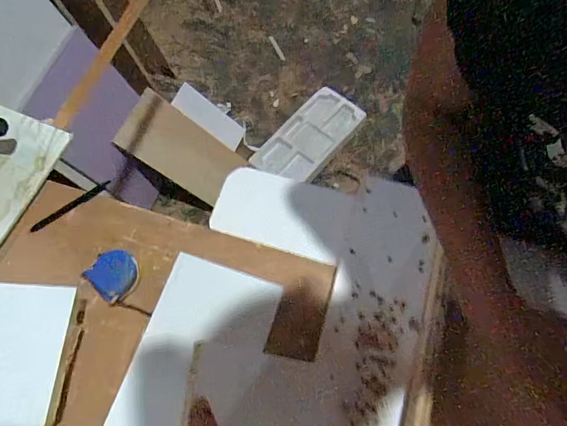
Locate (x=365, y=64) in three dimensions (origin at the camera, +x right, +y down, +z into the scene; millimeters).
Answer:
(367, -664, 1725)

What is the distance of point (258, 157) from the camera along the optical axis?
1.458 meters

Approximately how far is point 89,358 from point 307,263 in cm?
33.4

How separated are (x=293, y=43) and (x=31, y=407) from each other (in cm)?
167.0

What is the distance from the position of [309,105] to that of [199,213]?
0.605 m

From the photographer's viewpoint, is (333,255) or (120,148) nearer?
(333,255)

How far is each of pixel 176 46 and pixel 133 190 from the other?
2.450ft

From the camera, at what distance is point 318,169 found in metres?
1.464

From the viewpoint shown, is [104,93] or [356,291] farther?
[104,93]

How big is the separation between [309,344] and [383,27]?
160.3cm

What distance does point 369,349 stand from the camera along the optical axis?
508mm

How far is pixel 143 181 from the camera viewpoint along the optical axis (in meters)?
1.331

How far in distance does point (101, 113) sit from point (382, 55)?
121.3cm

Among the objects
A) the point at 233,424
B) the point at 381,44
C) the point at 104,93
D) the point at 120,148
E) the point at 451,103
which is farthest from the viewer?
the point at 381,44

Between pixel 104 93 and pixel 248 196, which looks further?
pixel 104 93

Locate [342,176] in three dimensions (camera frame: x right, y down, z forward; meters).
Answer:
(0.231, -0.142, 1.502)

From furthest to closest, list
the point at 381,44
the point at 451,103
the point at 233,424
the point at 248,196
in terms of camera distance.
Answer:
the point at 381,44 → the point at 248,196 → the point at 451,103 → the point at 233,424

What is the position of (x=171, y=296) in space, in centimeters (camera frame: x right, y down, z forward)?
(-15.5, 11.5, 53.2)

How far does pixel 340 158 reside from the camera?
149.2 cm

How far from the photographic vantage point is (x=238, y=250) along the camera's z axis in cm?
58.7

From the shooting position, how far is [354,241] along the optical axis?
22.48 inches

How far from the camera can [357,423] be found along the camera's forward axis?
481 mm

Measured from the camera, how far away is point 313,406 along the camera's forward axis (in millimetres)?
489
